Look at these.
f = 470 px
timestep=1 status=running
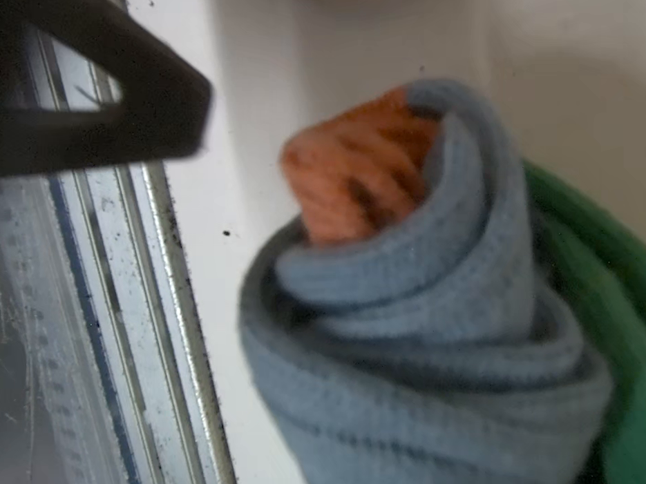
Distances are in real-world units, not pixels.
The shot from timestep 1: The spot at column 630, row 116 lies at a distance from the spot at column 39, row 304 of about 0.257 m.
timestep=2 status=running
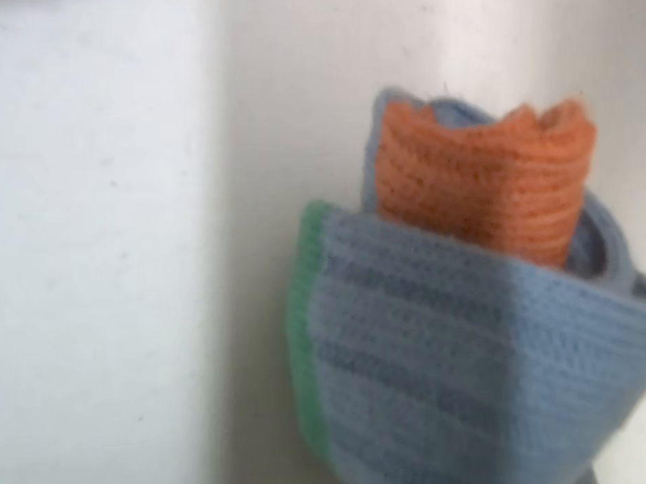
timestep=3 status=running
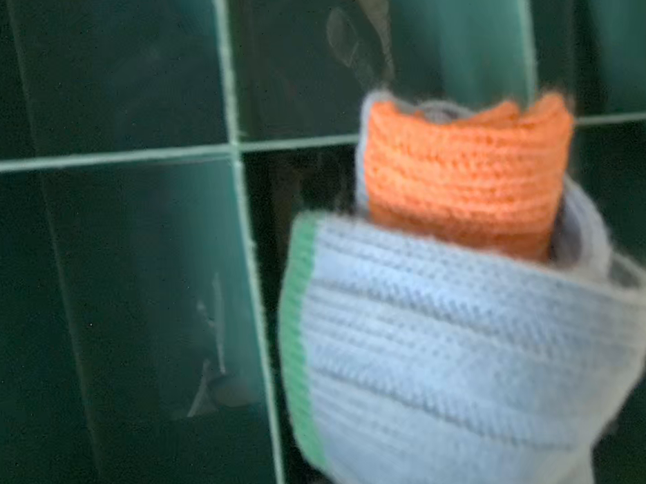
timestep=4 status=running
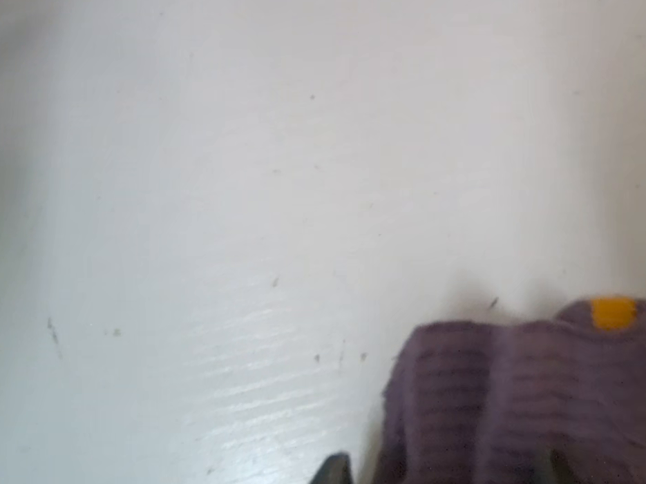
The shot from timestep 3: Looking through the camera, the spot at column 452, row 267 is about 0.058 m away.
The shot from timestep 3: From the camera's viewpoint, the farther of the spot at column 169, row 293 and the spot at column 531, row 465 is the spot at column 169, row 293.
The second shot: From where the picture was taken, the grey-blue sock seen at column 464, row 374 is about 0.059 m away.
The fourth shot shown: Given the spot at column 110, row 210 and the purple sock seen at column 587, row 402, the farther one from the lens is the spot at column 110, row 210.
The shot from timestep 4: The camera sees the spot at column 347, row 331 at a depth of 0.119 m.
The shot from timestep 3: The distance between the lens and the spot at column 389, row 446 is 0.065 m.
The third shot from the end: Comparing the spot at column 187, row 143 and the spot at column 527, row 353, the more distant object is the spot at column 187, row 143.
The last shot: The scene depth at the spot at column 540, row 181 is 0.113 m.
